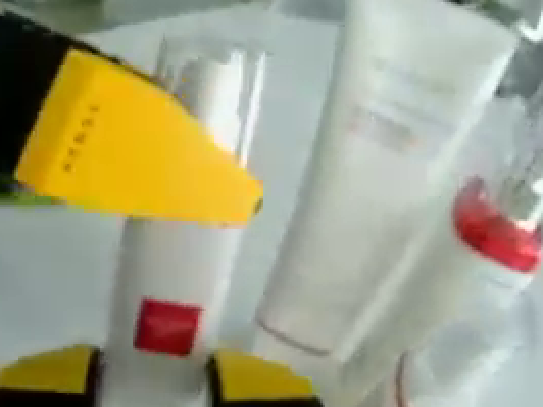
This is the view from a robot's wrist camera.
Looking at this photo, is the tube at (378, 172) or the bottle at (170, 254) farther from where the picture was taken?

The tube

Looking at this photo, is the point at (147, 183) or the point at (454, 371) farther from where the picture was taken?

The point at (454, 371)

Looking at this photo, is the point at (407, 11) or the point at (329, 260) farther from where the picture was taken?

The point at (329, 260)

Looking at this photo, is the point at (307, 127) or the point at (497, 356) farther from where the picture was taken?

The point at (307, 127)

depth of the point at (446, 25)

0.123 m

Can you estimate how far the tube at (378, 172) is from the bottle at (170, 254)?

0.084 m

